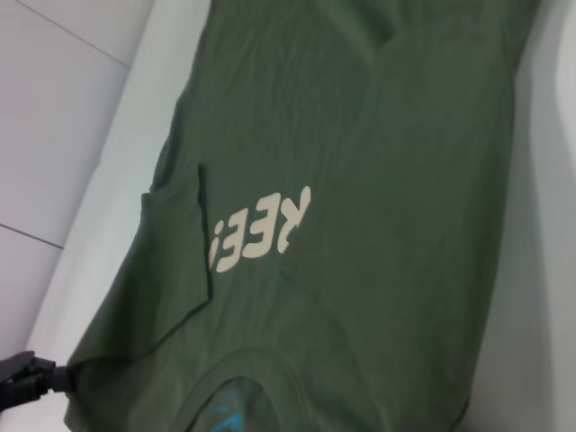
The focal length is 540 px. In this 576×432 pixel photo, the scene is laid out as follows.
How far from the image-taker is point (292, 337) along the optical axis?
35.9cm

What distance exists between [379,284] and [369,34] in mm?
198

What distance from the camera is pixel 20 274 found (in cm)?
90.6

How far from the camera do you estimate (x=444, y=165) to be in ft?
0.984

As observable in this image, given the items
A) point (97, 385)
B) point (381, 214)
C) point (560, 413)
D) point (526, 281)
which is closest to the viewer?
point (560, 413)

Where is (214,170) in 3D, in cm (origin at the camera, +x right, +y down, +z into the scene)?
(-7.8, -4.8, 54.2)

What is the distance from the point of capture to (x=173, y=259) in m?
0.534

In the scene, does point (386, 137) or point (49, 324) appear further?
point (49, 324)

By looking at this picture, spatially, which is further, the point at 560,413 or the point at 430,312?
the point at 430,312

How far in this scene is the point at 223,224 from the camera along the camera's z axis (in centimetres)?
48.4

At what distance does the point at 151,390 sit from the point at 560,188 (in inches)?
15.03

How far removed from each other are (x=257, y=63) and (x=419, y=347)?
38.2 cm

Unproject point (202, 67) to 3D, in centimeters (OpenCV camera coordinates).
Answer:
(-11.7, -19.4, 70.0)

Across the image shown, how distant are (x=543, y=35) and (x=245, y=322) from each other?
0.891ft

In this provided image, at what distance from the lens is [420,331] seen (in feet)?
0.901

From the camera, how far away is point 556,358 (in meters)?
0.242

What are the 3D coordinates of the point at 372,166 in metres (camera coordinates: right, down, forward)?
(0.050, -0.033, 0.345)

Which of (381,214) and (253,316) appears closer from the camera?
(381,214)

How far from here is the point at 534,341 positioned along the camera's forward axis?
0.827 feet

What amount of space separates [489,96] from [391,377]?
0.155m

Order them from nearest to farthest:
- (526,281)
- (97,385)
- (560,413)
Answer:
(560,413)
(526,281)
(97,385)

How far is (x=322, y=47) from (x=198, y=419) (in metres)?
0.314

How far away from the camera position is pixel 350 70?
1.334ft
